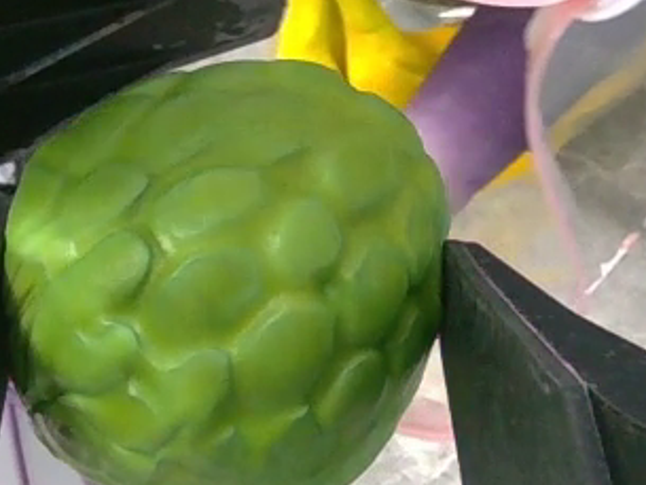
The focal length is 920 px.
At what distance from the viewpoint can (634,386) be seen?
0.087 m

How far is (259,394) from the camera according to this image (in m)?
0.123

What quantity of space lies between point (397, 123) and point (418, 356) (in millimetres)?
35

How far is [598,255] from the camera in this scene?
1.300ft

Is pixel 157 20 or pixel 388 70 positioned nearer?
pixel 157 20

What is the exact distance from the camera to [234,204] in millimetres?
124

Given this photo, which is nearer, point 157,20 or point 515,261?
point 157,20

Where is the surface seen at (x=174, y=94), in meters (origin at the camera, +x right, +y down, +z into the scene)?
(-0.022, -0.022, 0.136)

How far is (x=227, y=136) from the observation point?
0.424 feet

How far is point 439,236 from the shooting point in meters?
0.143

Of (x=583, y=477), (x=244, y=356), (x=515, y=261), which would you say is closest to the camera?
(x=583, y=477)

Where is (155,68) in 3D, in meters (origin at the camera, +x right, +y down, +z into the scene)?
(-0.036, -0.038, 0.194)

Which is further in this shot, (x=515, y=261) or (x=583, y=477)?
(x=515, y=261)

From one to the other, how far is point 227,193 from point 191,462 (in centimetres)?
3.6

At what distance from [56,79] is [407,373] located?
94 mm

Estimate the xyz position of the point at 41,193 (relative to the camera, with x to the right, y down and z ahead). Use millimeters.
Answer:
(-41, -7, 130)

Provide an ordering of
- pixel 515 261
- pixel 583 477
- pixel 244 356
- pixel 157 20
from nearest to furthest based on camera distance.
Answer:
1. pixel 583 477
2. pixel 244 356
3. pixel 157 20
4. pixel 515 261

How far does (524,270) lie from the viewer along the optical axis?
1.334 ft

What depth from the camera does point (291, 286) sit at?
12.3 cm

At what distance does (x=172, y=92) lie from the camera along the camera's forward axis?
0.450 ft

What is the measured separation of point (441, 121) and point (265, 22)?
0.084m

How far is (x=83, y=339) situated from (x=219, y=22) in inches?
3.64
